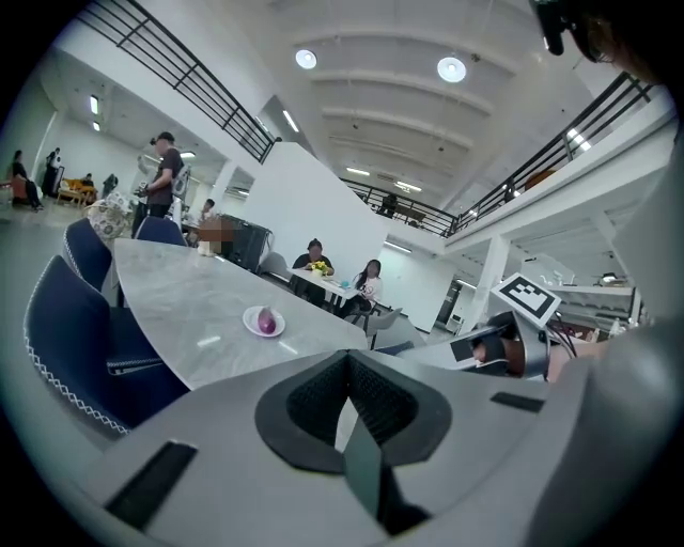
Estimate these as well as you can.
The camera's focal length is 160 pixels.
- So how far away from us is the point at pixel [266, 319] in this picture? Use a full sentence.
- The point at pixel [266, 319] is at a depth of 1.3ft.
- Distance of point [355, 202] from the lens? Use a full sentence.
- Point [355, 202] has a depth from the camera of 11.4ft.
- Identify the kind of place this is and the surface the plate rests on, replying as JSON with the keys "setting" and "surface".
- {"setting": "large indoor hall with railed upper levels", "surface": "light grey marbled table"}
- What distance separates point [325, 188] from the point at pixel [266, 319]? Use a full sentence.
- As the crow flies, point [325, 188] to the point at pixel [266, 319] is 12.6ft.
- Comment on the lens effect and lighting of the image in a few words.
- Fisheye distortion with dark corners; bright overhead lighting.
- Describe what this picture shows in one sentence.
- A wide-angle view past a gripper shows a marbled table with a purple object on a white plate, dark blue chairs beside it, and several people in a large white room with railed upper levels.
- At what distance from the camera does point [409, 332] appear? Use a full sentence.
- Looking through the camera, point [409, 332] is about 13.1ft away.
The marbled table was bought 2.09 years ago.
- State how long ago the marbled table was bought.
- 2.09 years ago
